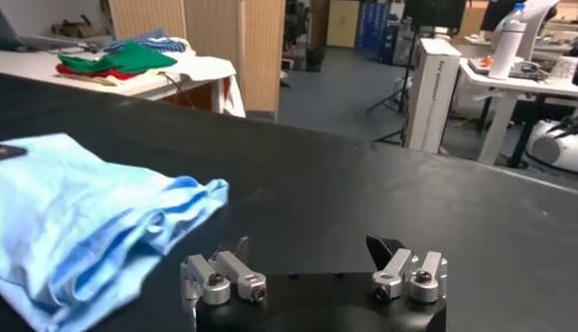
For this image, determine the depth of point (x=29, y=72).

Seen from the camera, point (x=29, y=72) lies at a depth of 96.3 centimetres.

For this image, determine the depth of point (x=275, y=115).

Seen from the camera, point (x=275, y=115) lies at a depth of 292.0 centimetres.

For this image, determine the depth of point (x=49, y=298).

Seen from the camera, point (x=49, y=298) lies at a depth of 24.1 centimetres.

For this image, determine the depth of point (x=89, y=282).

Seen from the camera, point (x=89, y=282) lies at a depth of 25.0 centimetres.

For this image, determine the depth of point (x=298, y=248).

Seen from the camera, point (x=298, y=248) lies at a depth of 34.0 centimetres.

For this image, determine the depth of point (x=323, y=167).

Seen from the camera, point (x=323, y=167) lies at a depth of 50.0 centimetres.

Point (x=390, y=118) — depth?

Along the camera's viewing axis, point (x=390, y=118) is 315.2 centimetres out.

